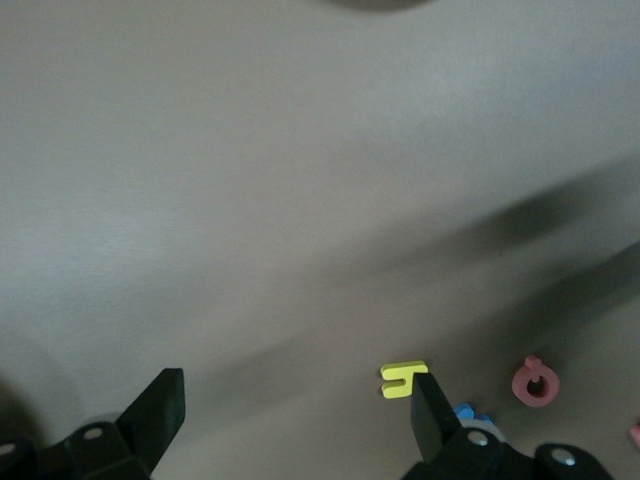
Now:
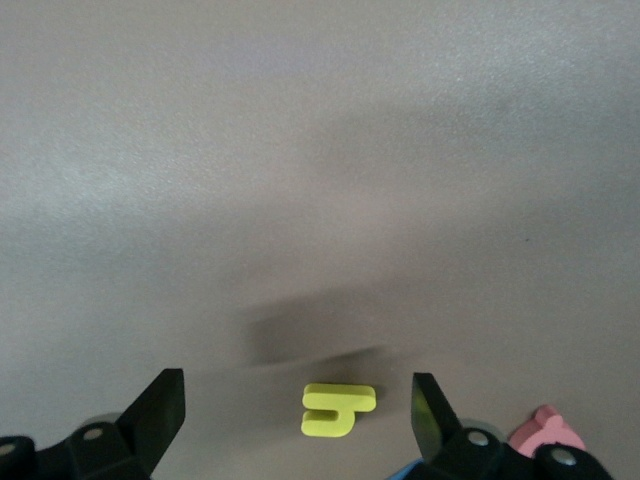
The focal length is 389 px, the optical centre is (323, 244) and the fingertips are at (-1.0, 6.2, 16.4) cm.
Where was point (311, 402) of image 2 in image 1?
[388, 375]
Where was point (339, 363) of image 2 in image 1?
[396, 349]
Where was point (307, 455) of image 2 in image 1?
[386, 413]
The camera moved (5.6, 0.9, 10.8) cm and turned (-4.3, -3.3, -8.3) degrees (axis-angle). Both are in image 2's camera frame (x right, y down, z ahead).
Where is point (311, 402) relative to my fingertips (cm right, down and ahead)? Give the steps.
In image 1: (388, 375)
Lens distortion: small
Without the rotation = (388, 375) rotated by (4.3, 3.3, 8.3) degrees = (392, 354)
Shift in x = 392 - 311 = 81 px
Pixels from centre = 392 - 323 = 69 px
Depth = (focal length * move right - pixels from centre * move ahead) / shift = (389 * 5.6 - 69 * 10.8) / 81 = (2178.4 - 745.2) / 81 = 1433.2 / 81 = 17.7 cm
Right of the camera = (x - centre x) * depth / focal length = (311 - 323) * 17.7 / 389 = -0.5 cm
Down from the camera = (y - centre y) * depth / focal length = (402 - 244) * 17.7 / 389 = 7.2 cm
From the fingertips = (right, down, depth) - fingertips = (-0.5, 7.2, 17.7) - (-1.0, 6.2, 16.4) = (0.5, 1.0, 1.3) cm
Between the fingers? maybe
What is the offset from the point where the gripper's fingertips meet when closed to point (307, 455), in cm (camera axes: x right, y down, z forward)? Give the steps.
In image 1: (386, 413)
Lens distortion: small
Without the rotation = (386, 413) rotated by (4.3, 3.3, 8.3) degrees = (384, 389)
Shift in x = 384 - 307 = 77 px
Pixels from centre = 384 - 323 = 61 px
Depth = (focal length * move right - pixels from centre * move ahead) / shift = (389 * 5.6 - 61 * 10.8) / 77 = (2178.4 - 658.8) / 77 = 1519.6 / 77 = 19.7 cm
Right of the camera = (x - centre x) * depth / focal length = (307 - 323) * 19.7 / 389 = -0.8 cm
Down from the camera = (y - centre y) * depth / focal length = (455 - 244) * 19.7 / 389 = 10.7 cm
From the fingertips = (right, down, depth) - fingertips = (-0.8, 10.7, 19.7) - (-1.0, 6.2, 16.4) = (0.2, 4.5, 3.3) cm
Between the fingers? no
